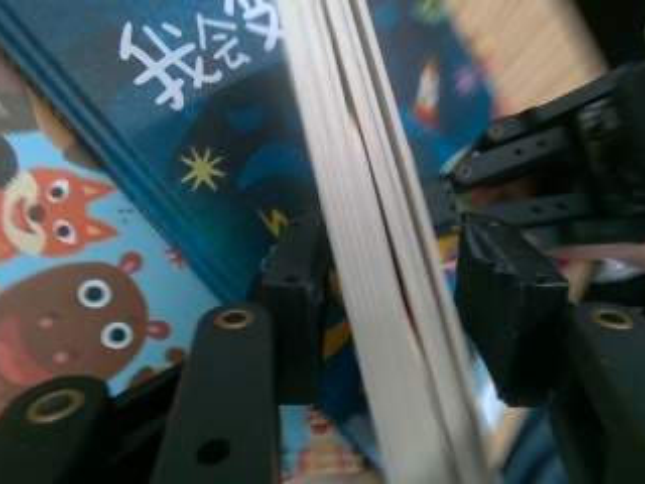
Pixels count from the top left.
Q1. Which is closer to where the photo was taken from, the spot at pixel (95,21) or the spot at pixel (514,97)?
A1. The spot at pixel (95,21).

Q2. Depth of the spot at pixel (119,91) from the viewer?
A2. Around 0.158 m.

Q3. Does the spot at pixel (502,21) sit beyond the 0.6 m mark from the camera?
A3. No.

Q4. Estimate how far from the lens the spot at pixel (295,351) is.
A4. Around 0.081 m.

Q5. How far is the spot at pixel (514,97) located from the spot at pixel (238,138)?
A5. Around 0.230 m.

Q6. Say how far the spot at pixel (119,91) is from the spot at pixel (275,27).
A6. Around 0.076 m.

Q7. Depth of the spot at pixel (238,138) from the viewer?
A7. Around 0.179 m.

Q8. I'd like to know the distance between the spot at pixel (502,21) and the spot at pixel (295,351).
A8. Around 0.340 m.

